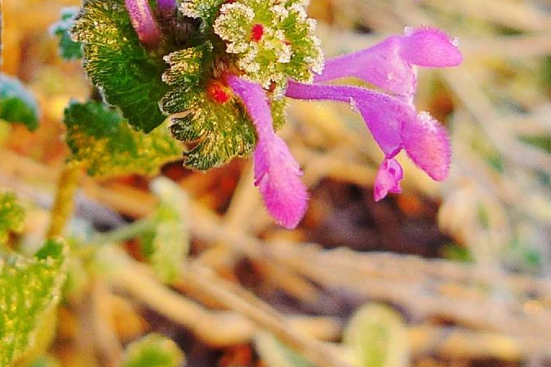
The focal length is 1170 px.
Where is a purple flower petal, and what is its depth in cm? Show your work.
Pixel: (389, 124)
Edge pixels: (291, 82), (449, 157)
Size in the image = √((449 - 291)² + (157 - 82)²) = 175 px
True size ≈ 1.3 cm
Distance from the camera = focal length · true size / size in the image = 1170 · 1.3 / 175 = 8.7 cm
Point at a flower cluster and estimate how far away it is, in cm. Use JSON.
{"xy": [255, 34], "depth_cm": 8.4}
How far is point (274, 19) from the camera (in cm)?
8.5
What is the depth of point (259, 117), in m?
0.085
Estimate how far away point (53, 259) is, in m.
0.092
